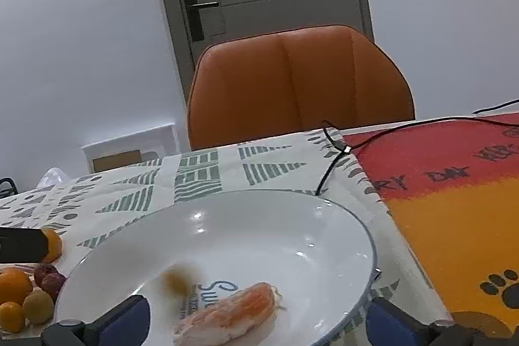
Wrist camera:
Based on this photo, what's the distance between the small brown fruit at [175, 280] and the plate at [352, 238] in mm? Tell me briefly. Straight line: 132 mm.
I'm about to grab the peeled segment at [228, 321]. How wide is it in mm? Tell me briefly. Maybe 24 mm.
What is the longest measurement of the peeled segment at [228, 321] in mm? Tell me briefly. 67 mm, roughly.
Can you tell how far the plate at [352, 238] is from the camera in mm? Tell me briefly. 251 mm from the camera.
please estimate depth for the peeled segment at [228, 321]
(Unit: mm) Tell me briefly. Close to 217 mm.
